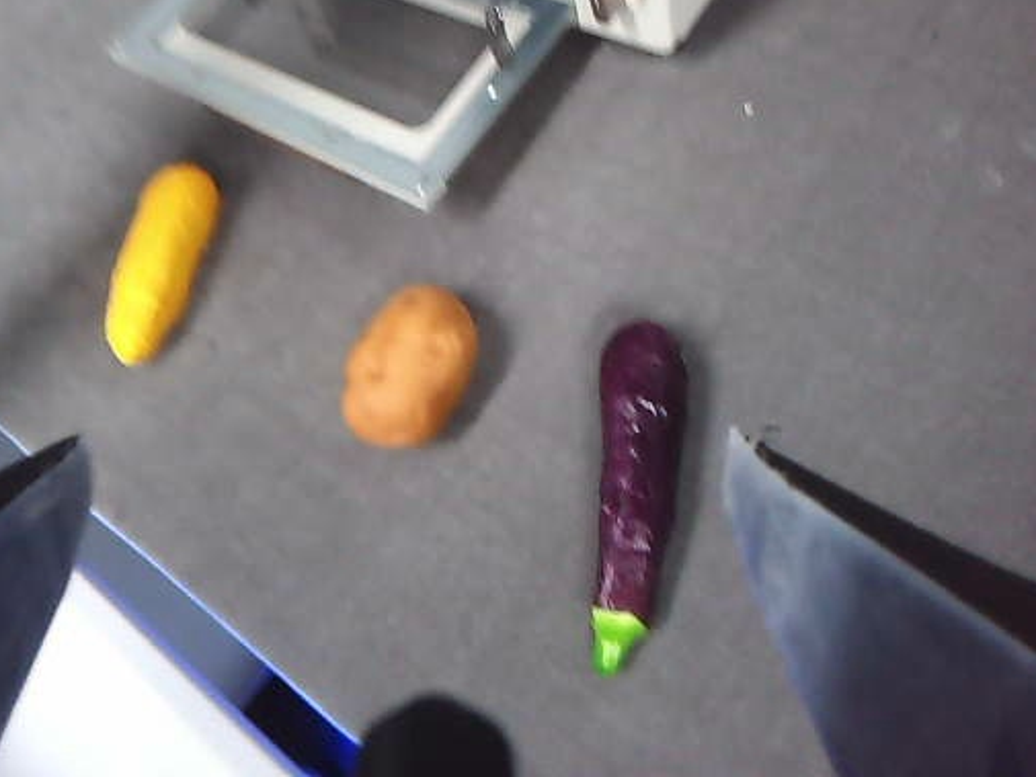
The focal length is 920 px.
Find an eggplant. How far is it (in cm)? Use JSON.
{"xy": [641, 462], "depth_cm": 43.7}
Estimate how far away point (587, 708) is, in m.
0.432
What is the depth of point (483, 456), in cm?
49.8
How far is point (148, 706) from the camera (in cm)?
49.1
